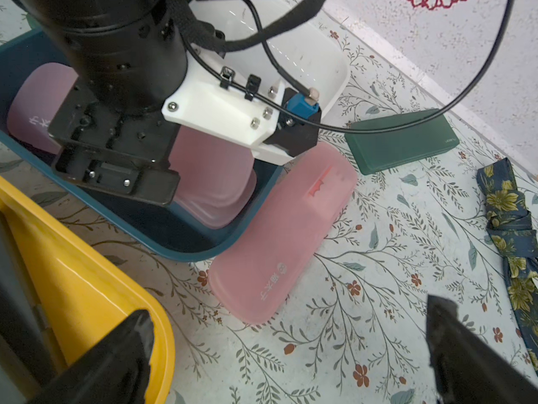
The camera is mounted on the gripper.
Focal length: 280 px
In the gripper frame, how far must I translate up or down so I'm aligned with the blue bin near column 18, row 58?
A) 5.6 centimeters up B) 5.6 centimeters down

A)

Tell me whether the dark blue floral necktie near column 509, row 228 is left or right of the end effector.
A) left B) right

B)

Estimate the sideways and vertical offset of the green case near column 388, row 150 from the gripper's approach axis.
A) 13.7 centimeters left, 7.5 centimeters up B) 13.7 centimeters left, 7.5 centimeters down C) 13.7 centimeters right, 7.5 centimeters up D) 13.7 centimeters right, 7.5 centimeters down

D)

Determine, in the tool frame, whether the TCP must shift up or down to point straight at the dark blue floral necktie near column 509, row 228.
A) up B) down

B)

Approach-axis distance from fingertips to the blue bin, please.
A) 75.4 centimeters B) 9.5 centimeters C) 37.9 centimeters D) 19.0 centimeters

D)

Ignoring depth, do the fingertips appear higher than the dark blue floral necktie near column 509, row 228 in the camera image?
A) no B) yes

A)

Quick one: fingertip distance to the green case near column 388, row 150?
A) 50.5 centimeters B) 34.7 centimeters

B)

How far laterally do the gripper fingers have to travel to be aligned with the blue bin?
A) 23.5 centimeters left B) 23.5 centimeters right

A)

